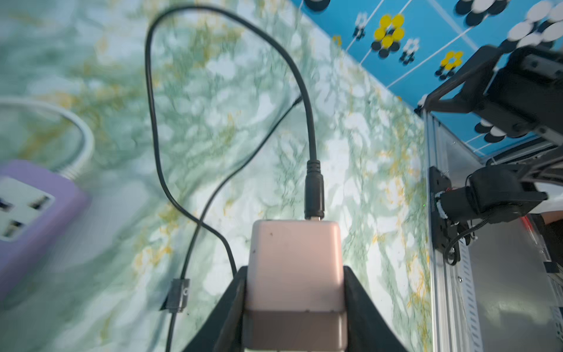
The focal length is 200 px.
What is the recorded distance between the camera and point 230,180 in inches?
10.48

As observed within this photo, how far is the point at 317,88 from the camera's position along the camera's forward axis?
41.8cm

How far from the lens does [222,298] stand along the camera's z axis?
7.6cm

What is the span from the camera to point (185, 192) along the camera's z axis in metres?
0.238

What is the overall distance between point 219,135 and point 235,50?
6.94 inches

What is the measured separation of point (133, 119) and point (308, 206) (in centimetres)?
24.7

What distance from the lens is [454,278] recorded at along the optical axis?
0.385m

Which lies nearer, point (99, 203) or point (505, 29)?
point (99, 203)

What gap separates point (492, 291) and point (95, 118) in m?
0.758

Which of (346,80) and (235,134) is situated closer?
(235,134)

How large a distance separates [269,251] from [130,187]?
202mm

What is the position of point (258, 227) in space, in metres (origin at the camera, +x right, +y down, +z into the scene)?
(-0.010, 0.021, 0.090)

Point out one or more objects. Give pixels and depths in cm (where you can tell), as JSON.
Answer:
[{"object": "pinkish cube charger", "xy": [294, 265], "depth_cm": 8.4}, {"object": "black cable", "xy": [311, 128]}]

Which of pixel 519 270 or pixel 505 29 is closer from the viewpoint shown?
pixel 505 29

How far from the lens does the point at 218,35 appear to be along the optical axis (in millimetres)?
349

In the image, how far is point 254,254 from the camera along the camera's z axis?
8.6 cm

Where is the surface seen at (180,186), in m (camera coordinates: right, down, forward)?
(-0.117, 0.011, 0.238)

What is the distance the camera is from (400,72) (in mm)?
547
